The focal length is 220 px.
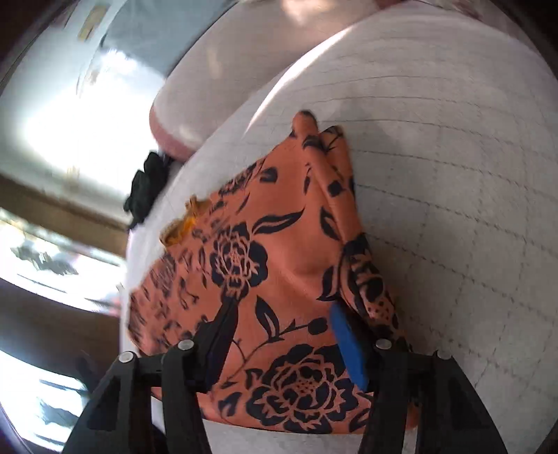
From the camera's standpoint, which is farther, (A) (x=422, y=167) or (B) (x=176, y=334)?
(B) (x=176, y=334)

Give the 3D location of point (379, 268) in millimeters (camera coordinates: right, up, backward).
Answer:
(53, -13, -108)

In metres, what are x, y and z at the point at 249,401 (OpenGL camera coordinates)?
(-0.022, -0.102, -0.113)

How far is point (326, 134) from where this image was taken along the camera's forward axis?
14.7 centimetres

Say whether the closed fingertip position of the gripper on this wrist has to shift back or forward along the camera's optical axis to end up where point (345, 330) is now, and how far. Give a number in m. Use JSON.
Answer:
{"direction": "back", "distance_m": 0.046}

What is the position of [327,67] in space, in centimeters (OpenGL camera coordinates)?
(5.6, 21.7, -19.4)

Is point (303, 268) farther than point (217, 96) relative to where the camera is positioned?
No

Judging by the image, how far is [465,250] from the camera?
77mm

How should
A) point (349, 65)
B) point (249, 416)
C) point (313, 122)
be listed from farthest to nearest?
point (349, 65) → point (313, 122) → point (249, 416)

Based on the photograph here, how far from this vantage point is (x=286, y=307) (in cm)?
12.0

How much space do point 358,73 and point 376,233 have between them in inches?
6.67

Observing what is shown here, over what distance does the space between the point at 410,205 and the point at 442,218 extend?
0.81 inches

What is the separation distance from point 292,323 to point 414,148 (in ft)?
0.43

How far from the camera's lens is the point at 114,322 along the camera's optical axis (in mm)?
889

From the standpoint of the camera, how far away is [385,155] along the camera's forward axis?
0.12 meters

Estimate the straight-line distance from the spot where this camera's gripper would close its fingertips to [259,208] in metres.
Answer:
0.07

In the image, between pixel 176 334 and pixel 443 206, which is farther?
pixel 176 334

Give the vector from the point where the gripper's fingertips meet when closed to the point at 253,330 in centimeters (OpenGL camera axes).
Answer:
(-2.0, -1.8, -0.1)

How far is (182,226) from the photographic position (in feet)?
0.96

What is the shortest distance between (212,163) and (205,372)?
337mm

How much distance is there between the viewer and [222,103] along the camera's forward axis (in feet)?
1.38

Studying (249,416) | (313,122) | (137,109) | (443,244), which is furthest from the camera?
(137,109)

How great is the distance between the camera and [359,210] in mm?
127

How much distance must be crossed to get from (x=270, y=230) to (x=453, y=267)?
109 mm

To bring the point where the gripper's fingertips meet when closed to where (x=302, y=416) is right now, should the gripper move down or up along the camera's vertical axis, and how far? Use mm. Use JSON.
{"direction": "down", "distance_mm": 58}

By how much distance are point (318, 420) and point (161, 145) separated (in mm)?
701

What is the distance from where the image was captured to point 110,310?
0.90 m
